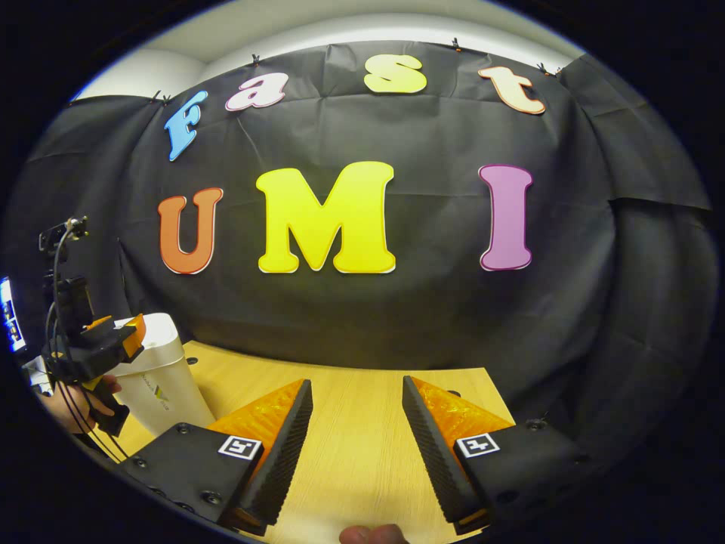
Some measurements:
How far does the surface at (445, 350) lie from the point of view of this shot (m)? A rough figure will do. About 0.62 m
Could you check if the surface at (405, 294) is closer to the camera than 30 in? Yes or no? Yes
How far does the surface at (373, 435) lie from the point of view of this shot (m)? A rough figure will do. About 0.40 m
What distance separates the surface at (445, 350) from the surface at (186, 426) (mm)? About 668 mm
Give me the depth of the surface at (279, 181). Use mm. About 564 mm
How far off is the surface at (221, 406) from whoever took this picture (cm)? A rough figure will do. About 43 cm
